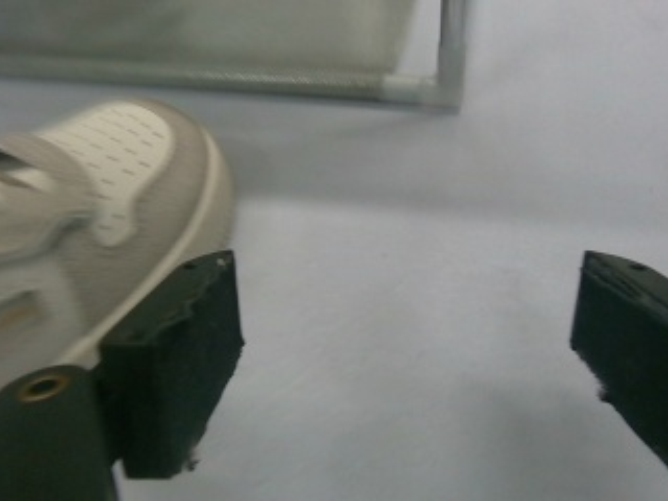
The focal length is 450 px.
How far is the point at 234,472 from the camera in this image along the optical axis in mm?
120

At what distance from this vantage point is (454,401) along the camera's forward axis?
0.124m

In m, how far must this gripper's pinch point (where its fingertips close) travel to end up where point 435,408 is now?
0.039

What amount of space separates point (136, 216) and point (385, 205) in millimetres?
83

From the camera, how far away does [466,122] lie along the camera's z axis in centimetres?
18.8

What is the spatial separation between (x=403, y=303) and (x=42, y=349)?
98mm

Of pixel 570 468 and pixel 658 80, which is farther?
pixel 658 80

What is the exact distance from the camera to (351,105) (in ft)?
0.662

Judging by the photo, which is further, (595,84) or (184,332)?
(595,84)

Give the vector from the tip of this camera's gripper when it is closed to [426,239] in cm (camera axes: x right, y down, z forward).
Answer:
(1.6, -1.3, 4.5)

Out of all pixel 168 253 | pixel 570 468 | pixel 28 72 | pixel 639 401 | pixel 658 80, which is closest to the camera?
pixel 639 401

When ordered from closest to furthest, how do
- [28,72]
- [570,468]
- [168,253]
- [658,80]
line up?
1. [570,468]
2. [168,253]
3. [658,80]
4. [28,72]

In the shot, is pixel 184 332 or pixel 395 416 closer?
pixel 184 332

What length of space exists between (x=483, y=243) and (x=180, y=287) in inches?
4.18

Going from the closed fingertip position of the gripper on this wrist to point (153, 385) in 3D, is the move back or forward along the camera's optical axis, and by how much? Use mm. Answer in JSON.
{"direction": "back", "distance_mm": 46}

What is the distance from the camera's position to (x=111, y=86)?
0.763 ft

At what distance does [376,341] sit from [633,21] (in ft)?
0.706

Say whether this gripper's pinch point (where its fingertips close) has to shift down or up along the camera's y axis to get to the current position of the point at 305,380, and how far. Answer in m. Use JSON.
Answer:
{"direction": "down", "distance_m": 0.029}

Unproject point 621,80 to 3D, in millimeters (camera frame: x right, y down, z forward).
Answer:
(129, -76, 193)

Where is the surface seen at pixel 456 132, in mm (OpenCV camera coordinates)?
(51, -49, 185)

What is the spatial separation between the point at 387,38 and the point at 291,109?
7.0cm

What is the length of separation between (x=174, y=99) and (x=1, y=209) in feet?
0.418

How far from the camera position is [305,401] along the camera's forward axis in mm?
129

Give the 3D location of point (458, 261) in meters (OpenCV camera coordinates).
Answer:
(0.042, 0.004, 0.149)

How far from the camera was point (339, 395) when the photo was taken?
0.422ft

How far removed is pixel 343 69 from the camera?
0.219m

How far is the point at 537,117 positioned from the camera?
0.185m
